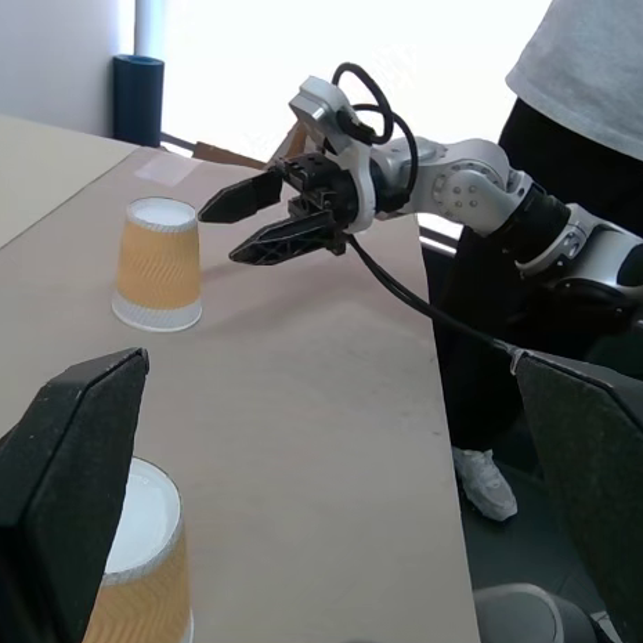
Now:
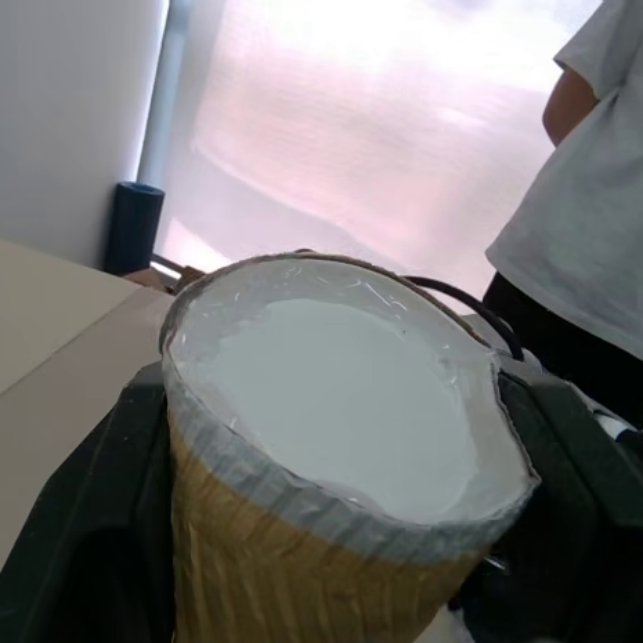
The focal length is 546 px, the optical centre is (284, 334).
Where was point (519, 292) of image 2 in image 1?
[540, 116]
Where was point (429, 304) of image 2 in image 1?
moved
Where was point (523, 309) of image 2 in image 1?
[545, 134]
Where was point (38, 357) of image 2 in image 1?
[38, 213]
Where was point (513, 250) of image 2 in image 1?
[534, 70]
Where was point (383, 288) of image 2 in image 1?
moved
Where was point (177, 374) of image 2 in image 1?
moved
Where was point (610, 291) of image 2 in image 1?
[642, 101]
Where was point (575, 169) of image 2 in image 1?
out of view
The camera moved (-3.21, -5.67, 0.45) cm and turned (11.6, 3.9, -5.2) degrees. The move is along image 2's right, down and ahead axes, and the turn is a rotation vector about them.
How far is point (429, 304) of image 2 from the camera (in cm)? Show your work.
Same point in image 1: it moved, so can't triangulate
Depth by eye: about 9.0 cm
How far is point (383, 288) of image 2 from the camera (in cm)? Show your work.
Same point in image 1: it moved, so can't triangulate
Depth by eye: about 9.1 cm
